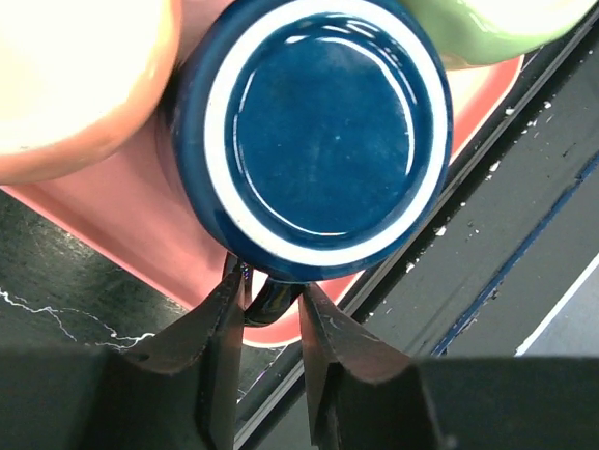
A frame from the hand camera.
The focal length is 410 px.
Prompt: If someone behind the camera can't find the dark blue mug at pixel x=313, y=118, should I say check to the right or left of the light green mug at pixel x=481, y=23?
Response: left

Prompt: To centre the pink tray at pixel x=117, y=204 by extending the frame, which side should I extend, left or right?
Response: left

Prompt: A box must be placed so both the light green mug at pixel x=481, y=23 and the dark blue mug at pixel x=313, y=118 are to its right in the image. Which one should it sit just beside, the dark blue mug at pixel x=313, y=118 or the light green mug at pixel x=481, y=23?
Response: the dark blue mug

